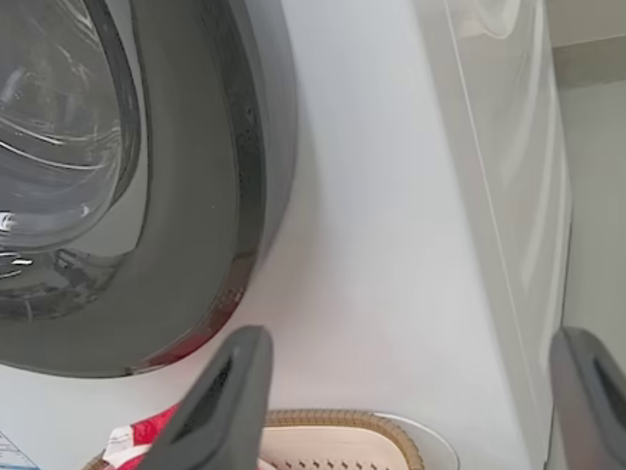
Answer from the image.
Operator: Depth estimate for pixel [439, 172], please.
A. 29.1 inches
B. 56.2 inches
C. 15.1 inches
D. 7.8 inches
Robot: C. 15.1 inches
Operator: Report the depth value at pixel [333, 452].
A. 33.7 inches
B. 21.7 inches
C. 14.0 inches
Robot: B. 21.7 inches
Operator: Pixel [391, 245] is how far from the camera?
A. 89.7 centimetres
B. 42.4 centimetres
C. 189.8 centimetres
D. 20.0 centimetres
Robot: B. 42.4 centimetres
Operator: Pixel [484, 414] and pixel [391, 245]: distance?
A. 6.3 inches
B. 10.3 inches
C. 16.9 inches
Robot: A. 6.3 inches
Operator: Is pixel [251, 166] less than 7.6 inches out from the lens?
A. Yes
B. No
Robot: B. No
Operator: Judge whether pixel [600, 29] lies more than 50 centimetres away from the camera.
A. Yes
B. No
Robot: A. Yes
